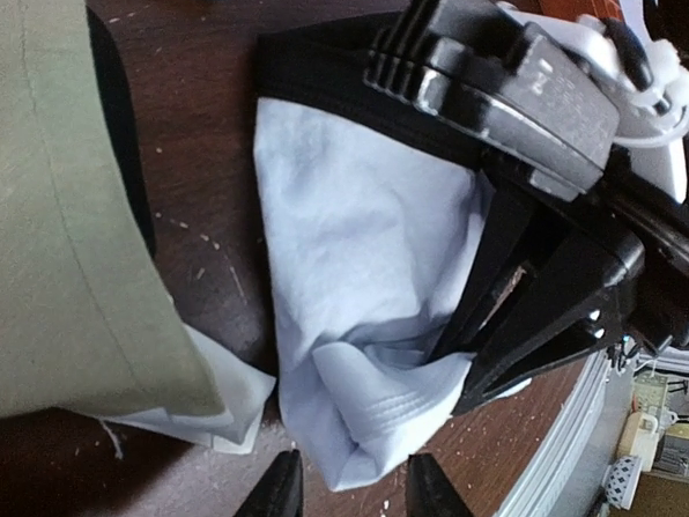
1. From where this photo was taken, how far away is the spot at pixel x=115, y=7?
roughly 81 mm
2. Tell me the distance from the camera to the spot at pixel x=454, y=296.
roughly 148 mm
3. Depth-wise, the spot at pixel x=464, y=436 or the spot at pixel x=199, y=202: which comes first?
the spot at pixel x=199, y=202
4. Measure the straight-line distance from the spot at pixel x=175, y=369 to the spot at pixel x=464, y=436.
roughly 181 mm
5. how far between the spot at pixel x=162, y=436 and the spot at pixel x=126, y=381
roughly 45 mm
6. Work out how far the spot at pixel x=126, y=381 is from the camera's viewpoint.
roughly 63 mm
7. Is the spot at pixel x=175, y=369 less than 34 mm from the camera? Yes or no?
no
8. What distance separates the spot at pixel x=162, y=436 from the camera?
roughly 96 mm
